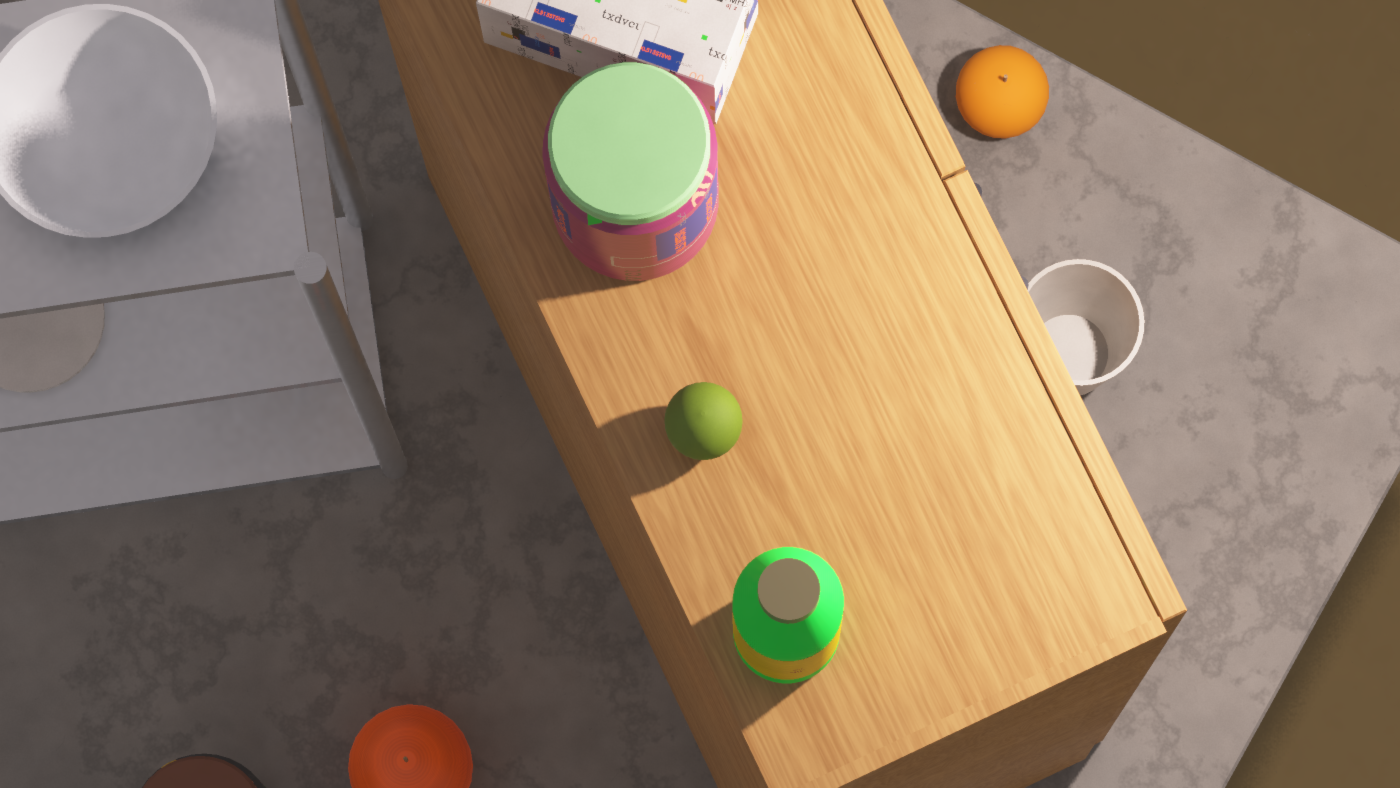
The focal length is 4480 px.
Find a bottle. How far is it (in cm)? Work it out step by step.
Pixel: (787, 614)
Edges: (733, 615), (842, 615)
Apparent span = 842 − 733 = 109 px
Real span ≈ 5.3 cm
Depth = focal length × real span / apparent span = 4480 × 5.3 / 109 = 217.8 cm
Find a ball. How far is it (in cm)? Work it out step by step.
Pixel: (703, 421)
Edges: (664, 421), (741, 421)
Apparent span = 741 − 664 = 77 px
Real span ≈ 3.9 cm
Depth = focal length × real span / apparent span = 4480 × 3.9 / 77 = 226.9 cm
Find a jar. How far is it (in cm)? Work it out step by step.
Pixel: (632, 171)
Edges: (546, 174), (717, 169)
Apparent span = √((717 − 546)² + (174 − 169)²) = 171 px
Real span ≈ 8.5 cm
Depth = focal length × real span / apparent span = 4480 × 8.5 / 171 = 222.7 cm
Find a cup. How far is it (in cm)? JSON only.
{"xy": [1089, 319], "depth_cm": 286.9}
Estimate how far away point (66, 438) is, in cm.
285.5
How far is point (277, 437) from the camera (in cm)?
285.4
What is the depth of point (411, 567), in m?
2.85
